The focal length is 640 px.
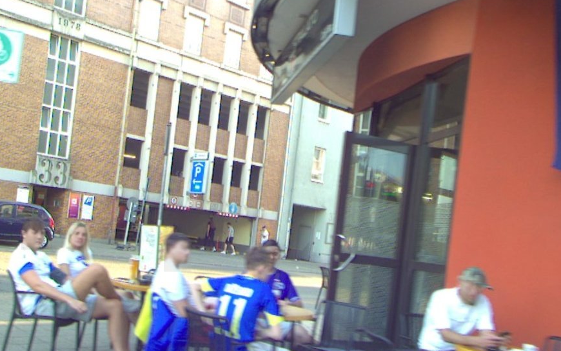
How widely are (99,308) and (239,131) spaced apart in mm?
34484

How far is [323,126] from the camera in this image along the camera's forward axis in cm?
3866

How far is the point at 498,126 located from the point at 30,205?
23.3m

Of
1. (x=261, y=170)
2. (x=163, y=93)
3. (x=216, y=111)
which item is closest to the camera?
(x=163, y=93)

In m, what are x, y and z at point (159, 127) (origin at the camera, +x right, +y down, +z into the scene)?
(-5.92, -2.24, 30.60)

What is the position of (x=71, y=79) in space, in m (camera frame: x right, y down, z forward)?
(-9.16, -4.06, 27.37)

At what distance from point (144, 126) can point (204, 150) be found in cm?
384

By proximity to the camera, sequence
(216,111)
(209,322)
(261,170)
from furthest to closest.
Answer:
(261,170) → (216,111) → (209,322)

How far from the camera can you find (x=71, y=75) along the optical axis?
89.5ft

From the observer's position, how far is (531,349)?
4.63 metres

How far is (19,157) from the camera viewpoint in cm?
2543

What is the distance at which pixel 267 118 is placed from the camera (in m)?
35.8

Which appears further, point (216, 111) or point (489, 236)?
point (216, 111)

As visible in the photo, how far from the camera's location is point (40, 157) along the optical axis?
25.8 m

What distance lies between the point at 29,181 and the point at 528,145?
926 inches

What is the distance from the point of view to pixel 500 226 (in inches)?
235

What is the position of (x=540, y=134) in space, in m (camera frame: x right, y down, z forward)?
(2.20, -0.32, 5.79)

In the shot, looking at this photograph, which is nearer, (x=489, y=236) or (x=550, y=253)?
(x=550, y=253)

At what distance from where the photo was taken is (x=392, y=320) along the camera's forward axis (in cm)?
708

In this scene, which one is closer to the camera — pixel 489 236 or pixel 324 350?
pixel 324 350

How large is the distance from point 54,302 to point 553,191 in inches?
168

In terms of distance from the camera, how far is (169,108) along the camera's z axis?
31.1 m

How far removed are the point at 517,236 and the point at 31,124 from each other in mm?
23717
